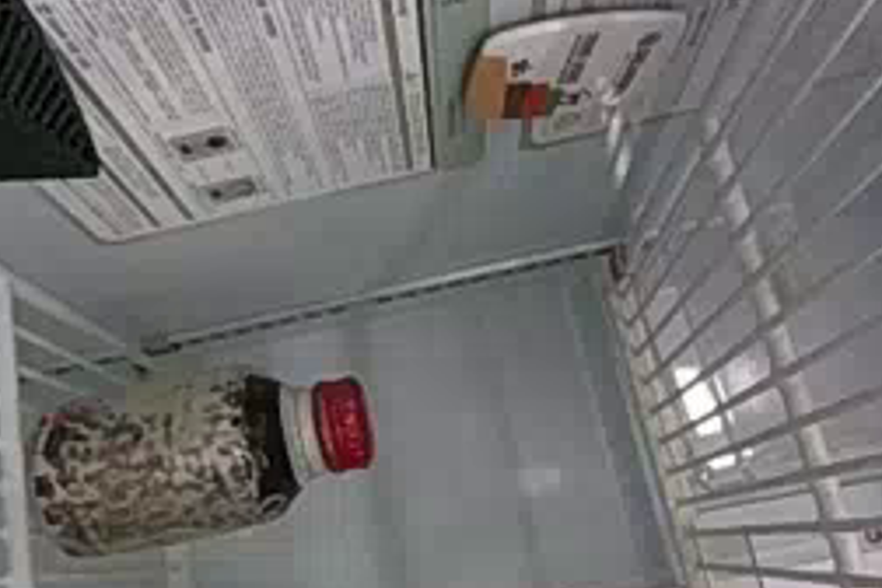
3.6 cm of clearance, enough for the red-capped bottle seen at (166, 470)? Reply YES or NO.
NO
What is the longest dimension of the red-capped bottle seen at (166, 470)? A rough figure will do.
~13 cm
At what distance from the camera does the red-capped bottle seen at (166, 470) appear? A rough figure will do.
~28 cm
